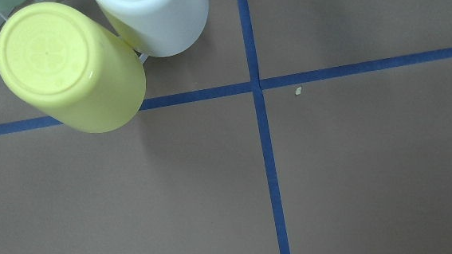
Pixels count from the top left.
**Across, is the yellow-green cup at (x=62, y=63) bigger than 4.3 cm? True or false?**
true

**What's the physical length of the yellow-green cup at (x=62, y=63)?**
9.8 cm

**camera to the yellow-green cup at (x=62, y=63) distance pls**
19.9 cm

